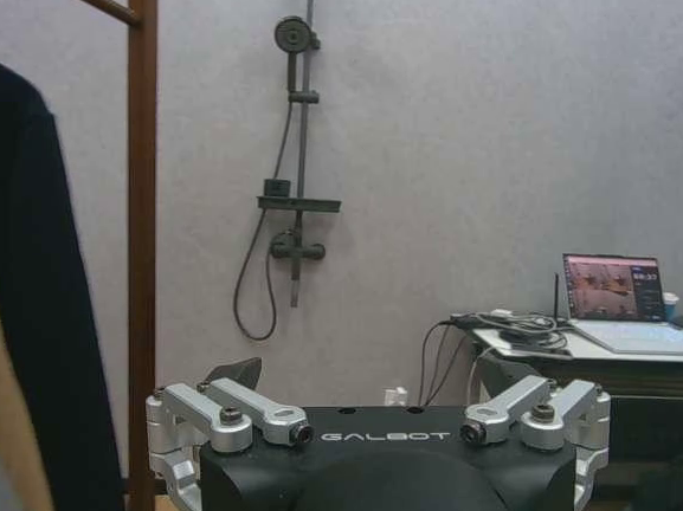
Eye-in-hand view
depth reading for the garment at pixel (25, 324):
1.5 ft.
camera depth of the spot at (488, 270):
5.7 ft.
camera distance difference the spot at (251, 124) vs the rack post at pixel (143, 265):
2.6 ft.
